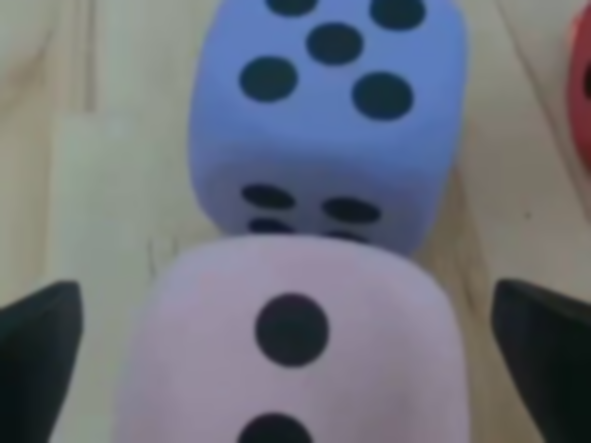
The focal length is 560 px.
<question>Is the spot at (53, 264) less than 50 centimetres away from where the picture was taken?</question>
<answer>yep</answer>
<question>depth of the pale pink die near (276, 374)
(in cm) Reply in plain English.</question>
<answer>It's 12.7 centimetres away.</answer>
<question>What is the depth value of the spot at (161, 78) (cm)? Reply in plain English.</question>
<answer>Roughly 26.4 centimetres from the viewpoint.</answer>
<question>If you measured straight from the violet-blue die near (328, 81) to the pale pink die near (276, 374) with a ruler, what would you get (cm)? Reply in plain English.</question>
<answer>roughly 8.4 centimetres</answer>
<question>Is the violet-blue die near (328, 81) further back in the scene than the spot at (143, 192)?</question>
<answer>nope</answer>
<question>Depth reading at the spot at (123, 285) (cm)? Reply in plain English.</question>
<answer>About 22.0 centimetres from the camera.</answer>
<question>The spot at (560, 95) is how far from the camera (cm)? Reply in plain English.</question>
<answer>Approximately 25.8 centimetres.</answer>
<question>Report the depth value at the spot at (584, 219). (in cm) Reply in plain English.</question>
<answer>I'd say 23.3 centimetres.</answer>
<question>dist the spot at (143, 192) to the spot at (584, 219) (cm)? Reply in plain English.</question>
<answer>About 18.1 centimetres, straight-line.</answer>
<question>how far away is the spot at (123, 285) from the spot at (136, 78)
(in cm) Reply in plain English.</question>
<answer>10.5 centimetres</answer>
